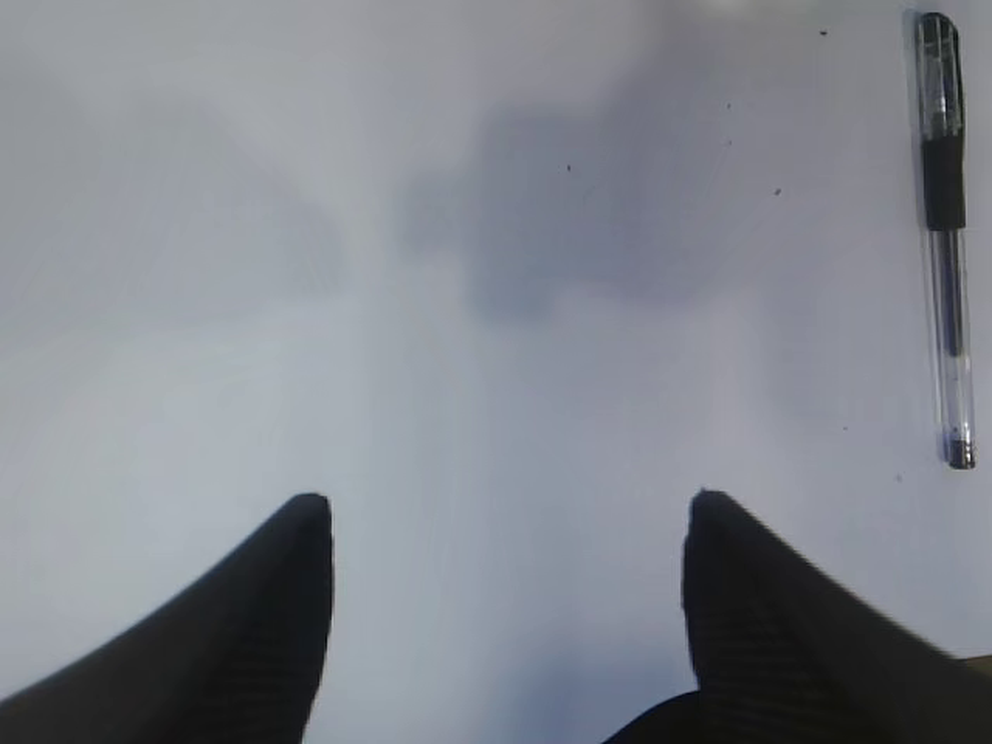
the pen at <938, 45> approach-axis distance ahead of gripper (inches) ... 6
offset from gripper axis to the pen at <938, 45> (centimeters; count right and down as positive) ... 14, -7
